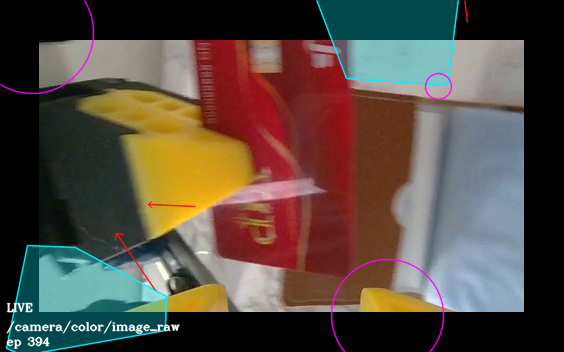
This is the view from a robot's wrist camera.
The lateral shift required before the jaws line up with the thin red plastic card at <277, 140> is 6mm left.
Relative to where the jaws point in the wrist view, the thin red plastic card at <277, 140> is 21mm up.
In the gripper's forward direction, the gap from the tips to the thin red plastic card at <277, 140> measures 50mm.
